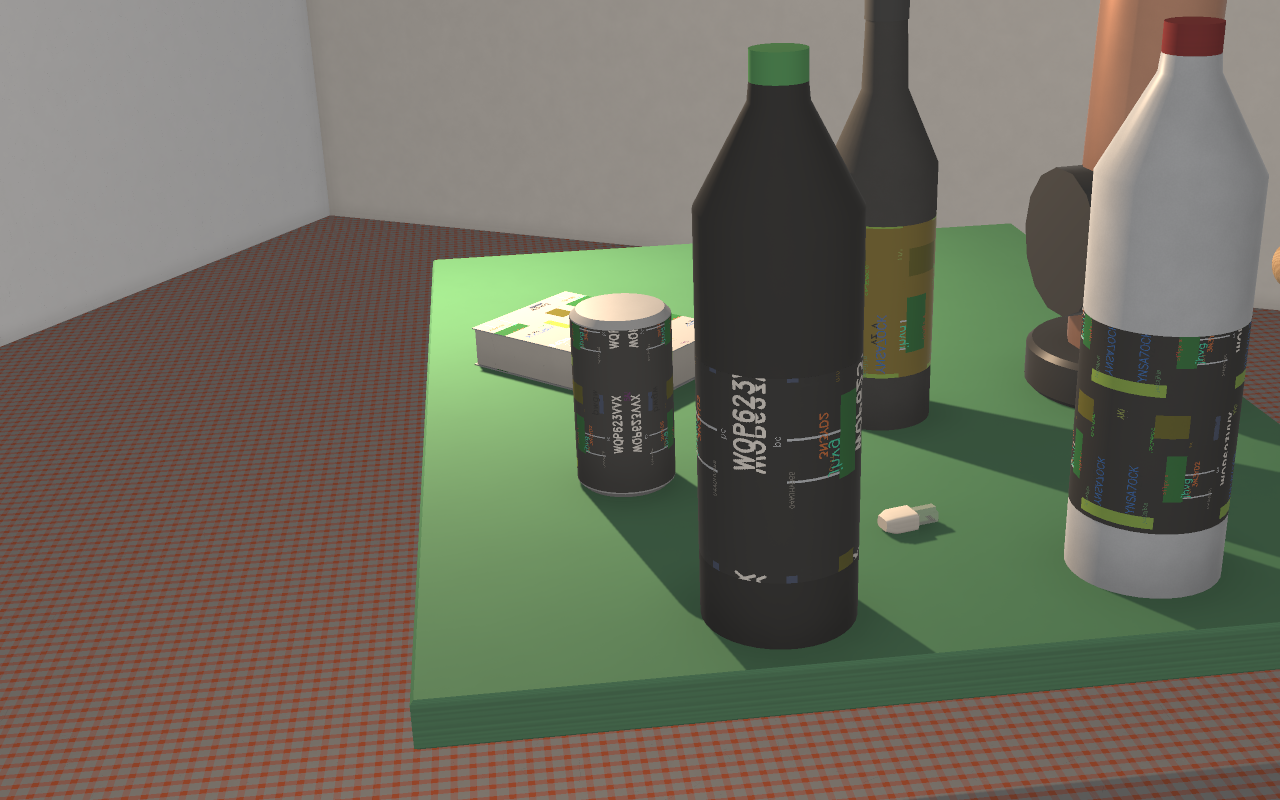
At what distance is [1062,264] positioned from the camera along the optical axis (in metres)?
1.099

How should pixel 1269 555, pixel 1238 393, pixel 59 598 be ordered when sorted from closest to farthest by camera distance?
pixel 1238 393 < pixel 1269 555 < pixel 59 598

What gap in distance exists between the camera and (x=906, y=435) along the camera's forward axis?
107.4 cm

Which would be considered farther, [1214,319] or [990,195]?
[990,195]

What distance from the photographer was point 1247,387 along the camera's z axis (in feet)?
11.738

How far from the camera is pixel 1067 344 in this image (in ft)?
3.727

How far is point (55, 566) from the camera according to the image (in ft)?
9.592

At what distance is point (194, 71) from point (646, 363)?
4.116 m

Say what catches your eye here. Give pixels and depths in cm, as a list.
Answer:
- bottle (779, 368): 75.1 cm

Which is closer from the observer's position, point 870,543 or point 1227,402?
point 1227,402

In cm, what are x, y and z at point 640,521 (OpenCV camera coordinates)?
(0.0, 7.7, 96.0)

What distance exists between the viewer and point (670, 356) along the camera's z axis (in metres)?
0.979

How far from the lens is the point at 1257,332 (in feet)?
12.900

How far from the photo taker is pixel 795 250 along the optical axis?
72.9cm

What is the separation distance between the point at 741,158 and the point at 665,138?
13.278 feet

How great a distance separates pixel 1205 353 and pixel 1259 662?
17.5 centimetres

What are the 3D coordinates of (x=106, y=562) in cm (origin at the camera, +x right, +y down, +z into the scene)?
(-103.5, 31.5, 293.2)

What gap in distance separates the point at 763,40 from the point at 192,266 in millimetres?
1930
